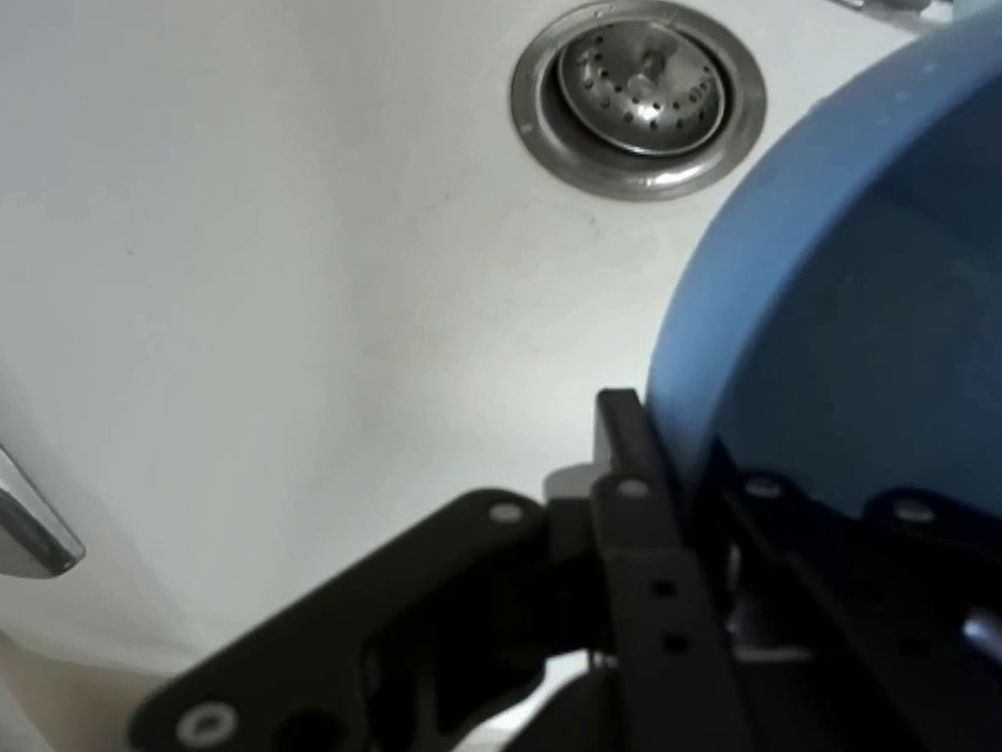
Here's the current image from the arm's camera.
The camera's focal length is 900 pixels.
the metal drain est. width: 11.7cm.
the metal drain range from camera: 42.7cm.
